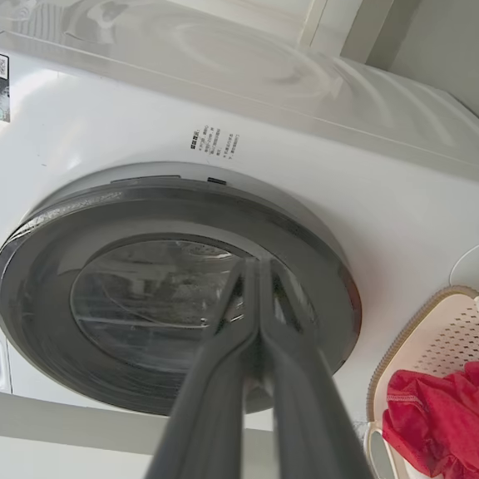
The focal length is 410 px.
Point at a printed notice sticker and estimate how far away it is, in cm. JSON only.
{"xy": [214, 141], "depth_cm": 41.5}
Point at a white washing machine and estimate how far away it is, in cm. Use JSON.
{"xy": [130, 148], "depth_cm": 42.0}
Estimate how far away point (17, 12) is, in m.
0.45
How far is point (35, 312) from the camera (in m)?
0.50
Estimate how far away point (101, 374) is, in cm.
59.1
